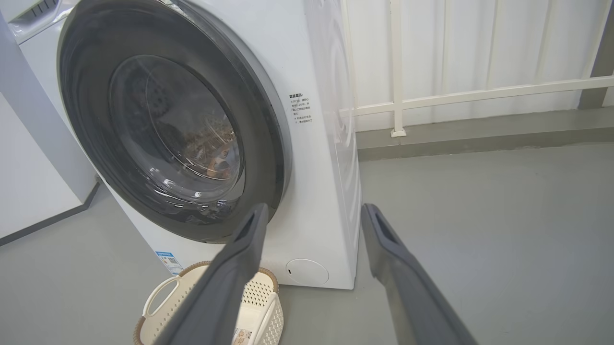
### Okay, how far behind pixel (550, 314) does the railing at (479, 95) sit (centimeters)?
roughly 60.7 centimeters

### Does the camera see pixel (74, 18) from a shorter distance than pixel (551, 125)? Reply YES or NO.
YES

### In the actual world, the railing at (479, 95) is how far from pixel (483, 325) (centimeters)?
roughly 97.4 centimeters

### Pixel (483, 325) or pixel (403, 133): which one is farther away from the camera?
pixel (403, 133)

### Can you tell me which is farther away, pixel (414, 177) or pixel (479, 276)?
pixel (414, 177)

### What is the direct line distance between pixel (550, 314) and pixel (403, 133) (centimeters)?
roughly 86.5 centimeters

